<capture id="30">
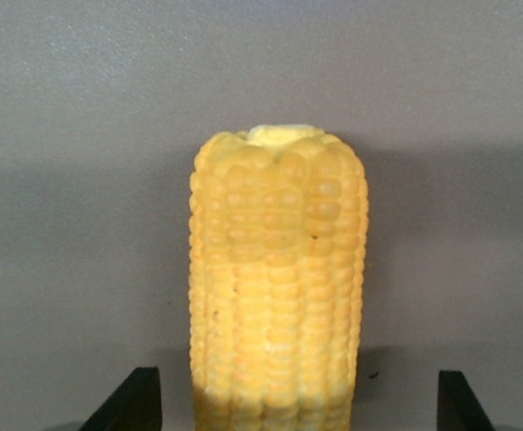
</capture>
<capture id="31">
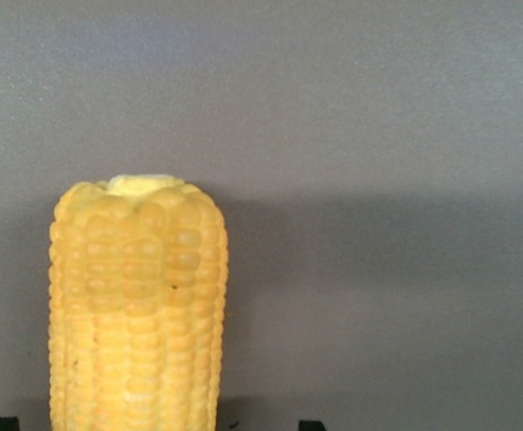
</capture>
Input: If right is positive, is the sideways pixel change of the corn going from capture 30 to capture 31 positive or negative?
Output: negative
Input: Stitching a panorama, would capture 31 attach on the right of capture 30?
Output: yes
